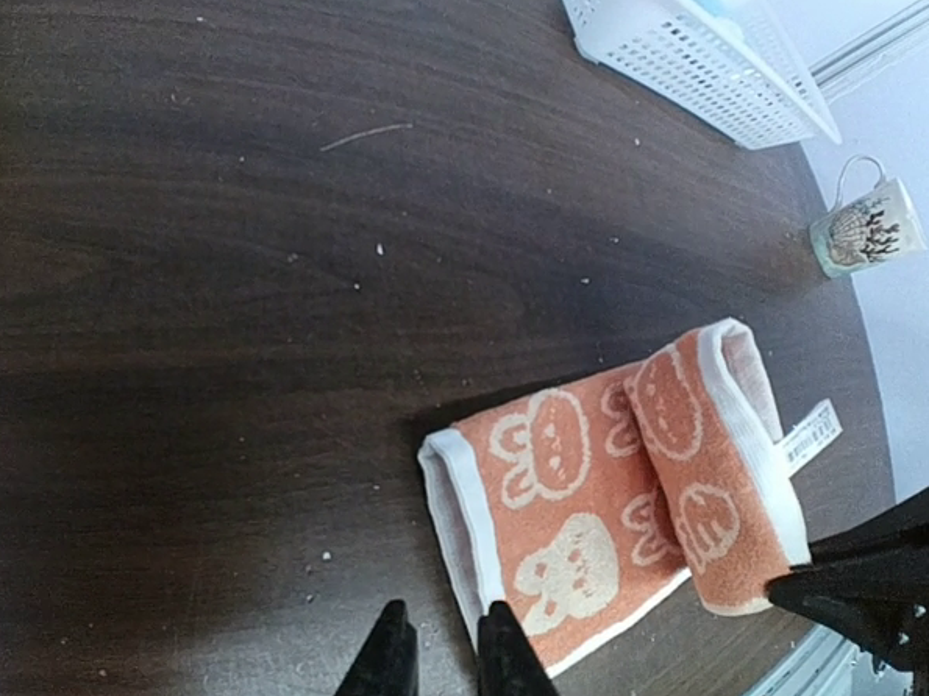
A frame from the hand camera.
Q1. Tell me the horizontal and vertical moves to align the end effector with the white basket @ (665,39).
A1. 16 centimeters right and 16 centimeters up.

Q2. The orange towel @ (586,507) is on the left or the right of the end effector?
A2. Right.

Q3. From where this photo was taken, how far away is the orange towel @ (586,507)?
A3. 22 centimeters.

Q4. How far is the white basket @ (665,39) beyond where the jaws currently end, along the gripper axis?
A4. 32 centimeters.

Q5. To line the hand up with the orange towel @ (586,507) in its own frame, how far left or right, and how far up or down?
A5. 6 centimeters right and 7 centimeters down.

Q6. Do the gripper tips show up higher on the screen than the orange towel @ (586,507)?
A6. No.

